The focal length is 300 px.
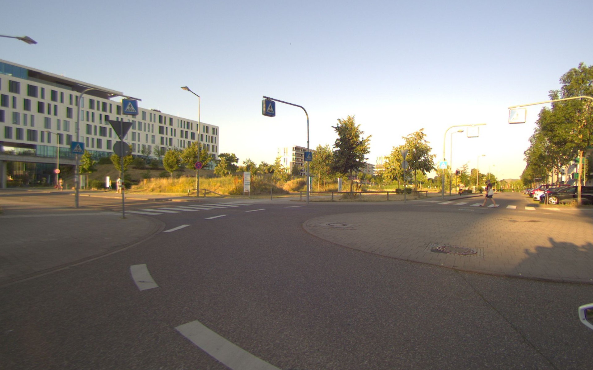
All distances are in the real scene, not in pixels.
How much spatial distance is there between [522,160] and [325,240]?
173 ft

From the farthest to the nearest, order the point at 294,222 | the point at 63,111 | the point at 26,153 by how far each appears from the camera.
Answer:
1. the point at 63,111
2. the point at 26,153
3. the point at 294,222

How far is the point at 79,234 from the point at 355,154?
20.5 meters

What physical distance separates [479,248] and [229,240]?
599cm

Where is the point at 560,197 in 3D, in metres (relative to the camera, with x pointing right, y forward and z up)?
(21.24, 24.65, -0.78)

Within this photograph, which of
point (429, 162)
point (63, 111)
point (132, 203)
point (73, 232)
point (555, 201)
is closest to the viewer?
point (73, 232)

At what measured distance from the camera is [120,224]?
10.6m

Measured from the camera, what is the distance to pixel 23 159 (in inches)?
2521

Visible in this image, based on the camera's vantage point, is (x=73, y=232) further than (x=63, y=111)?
No

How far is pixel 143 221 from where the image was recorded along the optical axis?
37.2 ft

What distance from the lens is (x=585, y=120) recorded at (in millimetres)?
19688

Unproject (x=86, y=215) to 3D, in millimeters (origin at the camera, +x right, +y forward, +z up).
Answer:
(-8673, 12438, -1118)

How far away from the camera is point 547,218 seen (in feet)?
42.4

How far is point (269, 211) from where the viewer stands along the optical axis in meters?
15.1

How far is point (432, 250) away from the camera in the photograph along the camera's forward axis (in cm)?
670

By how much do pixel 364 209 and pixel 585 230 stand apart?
8758mm

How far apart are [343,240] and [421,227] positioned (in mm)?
3796

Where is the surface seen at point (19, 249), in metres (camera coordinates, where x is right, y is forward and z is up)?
(-6.00, 6.54, -1.30)

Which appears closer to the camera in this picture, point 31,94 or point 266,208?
point 266,208

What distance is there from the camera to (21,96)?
7236 centimetres

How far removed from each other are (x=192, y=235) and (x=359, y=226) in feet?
17.0

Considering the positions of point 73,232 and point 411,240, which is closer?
point 411,240

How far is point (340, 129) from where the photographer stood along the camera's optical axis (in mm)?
25518
